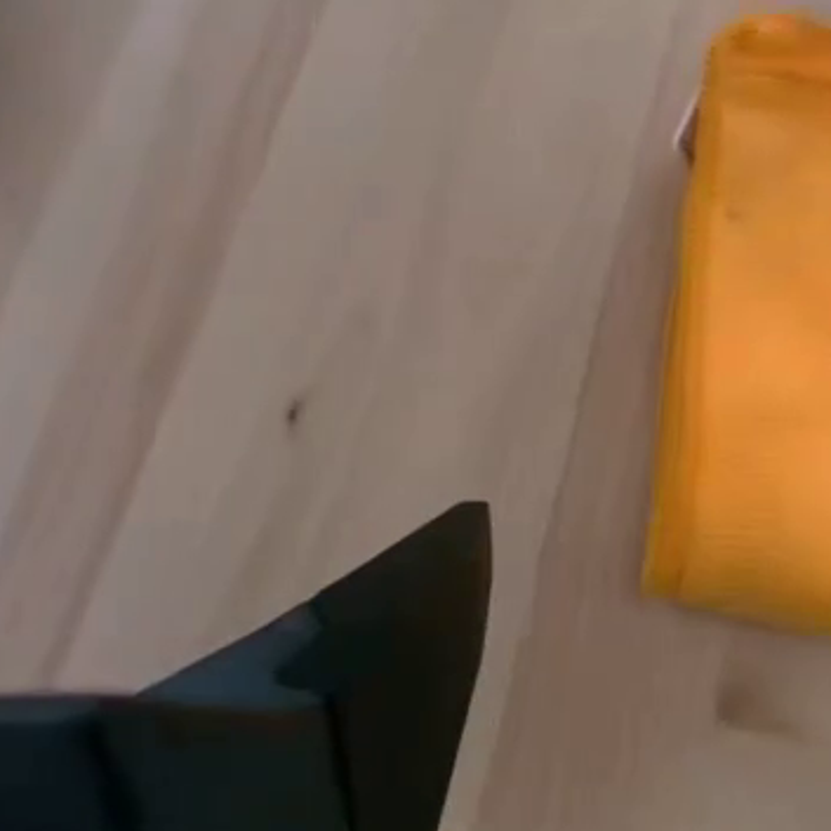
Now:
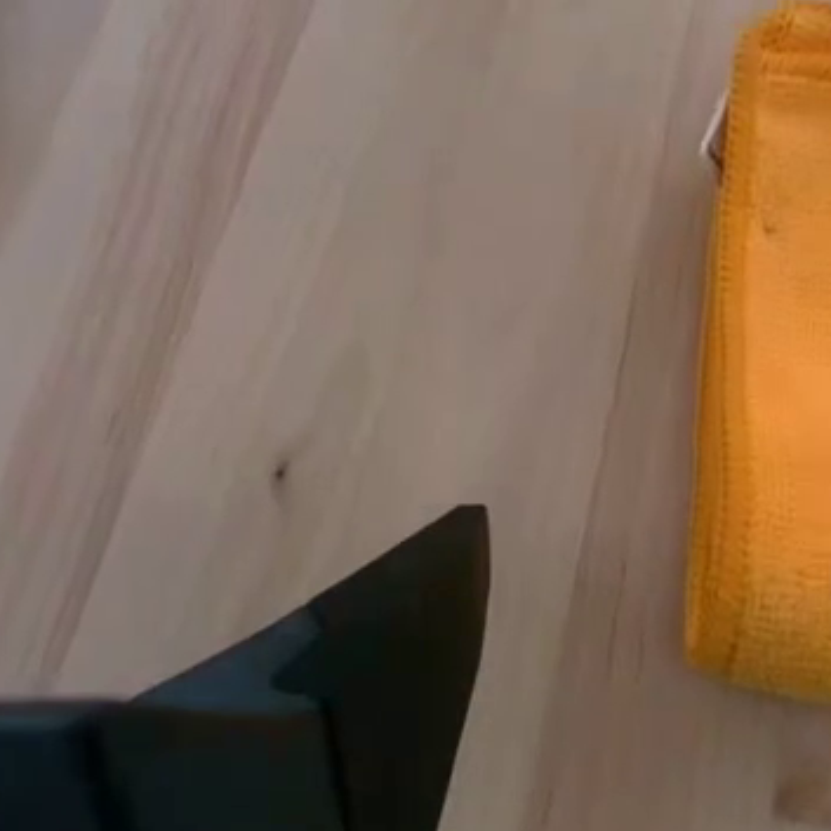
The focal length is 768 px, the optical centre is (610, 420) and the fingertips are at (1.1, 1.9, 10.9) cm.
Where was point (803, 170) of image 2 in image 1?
[765, 163]
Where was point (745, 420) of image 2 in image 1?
[703, 390]
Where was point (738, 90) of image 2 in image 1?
[709, 88]
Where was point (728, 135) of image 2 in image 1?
[699, 129]
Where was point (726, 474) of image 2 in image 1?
[687, 438]
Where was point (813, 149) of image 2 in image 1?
[774, 144]
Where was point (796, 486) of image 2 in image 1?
[749, 450]
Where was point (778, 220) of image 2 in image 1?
[740, 207]
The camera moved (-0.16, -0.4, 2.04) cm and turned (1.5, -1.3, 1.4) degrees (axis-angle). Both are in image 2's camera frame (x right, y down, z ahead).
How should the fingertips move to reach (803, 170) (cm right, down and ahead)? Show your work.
Match in image 1: (765, 163)
Lens distortion: small
Corrected for the turn = (765, 163) rotated by (-1.5, 1.3, -1.4) degrees = (776, 180)
Shift in x = 776 - 803 = -27 px
Pixels from centre = 776 - 610 = 166 px
Depth = (focal length * move right - pixels from centre * move ahead) / shift = (768 * (-0.16) - 166 * 2.04) / (-27) = (-122.88 - 338.64) / (-27) = -461.52 / (-27) = 17.1 cm
Right of the camera = (x - centre x) * depth / focal length = (803 - 610) * 17.1 / 768 = 4.3 cm
Down from the camera = (y - centre y) * depth / focal length = (170 - 420) * 17.1 / 768 = -5.6 cm
Offset = (right, down, depth) - fingertips = (4.3, -5.6, 17.1) - (1.1, 1.9, 10.9) = (3.2, -7.5, 6.2) cm
Is that point where the fingertips would close? no
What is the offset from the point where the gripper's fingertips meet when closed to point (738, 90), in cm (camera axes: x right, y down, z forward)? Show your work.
Match in image 1: (709, 88)
Lens distortion: small
Corrected for the turn = (709, 88) rotated by (-1.5, 1.3, -1.4) degrees = (718, 108)
Shift in x = 718 - 738 = -20 px
Pixels from centre = 718 - 610 = 108 px
Depth = (focal length * move right - pixels from centre * move ahead) / shift = (768 * (-0.16) - 108 * 2.04) / (-20) = (-122.88 - 220.32) / (-20) = -343.2 / (-20) = 17.2 cm
Right of the camera = (x - centre x) * depth / focal length = (738 - 610) * 17.2 / 768 = 2.9 cm
Down from the camera = (y - centre y) * depth / focal length = (90 - 420) * 17.2 / 768 = -7.4 cm
Offset = (right, down, depth) - fingertips = (2.9, -7.4, 17.2) - (1.1, 1.9, 10.9) = (1.8, -9.3, 6.3) cm
Is that point where the fingertips would close? no
